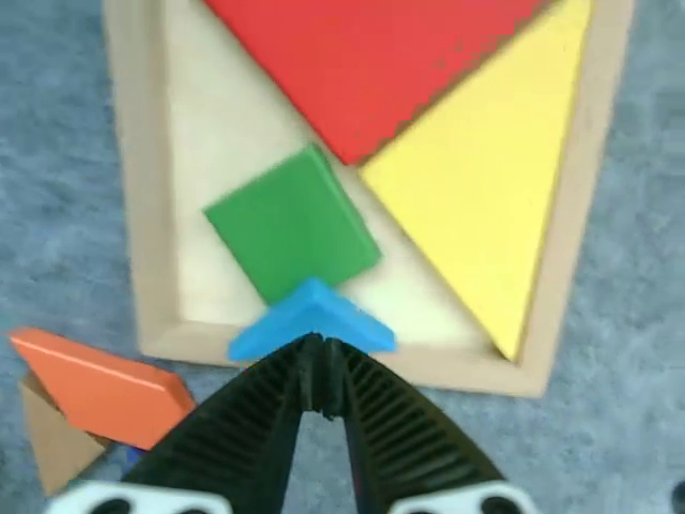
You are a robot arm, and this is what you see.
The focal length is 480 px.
the green square at pixel <291, 227> width (real):
3.4 cm
measured depth of the yellow triangle at pixel <465, 179>:
12.0 cm
estimated depth of the small light-blue triangle at pixel <315, 310>:
12.8 cm
the red triangle at pixel <360, 64>–the small light-blue triangle at pixel <315, 310> distance:
6.2 cm
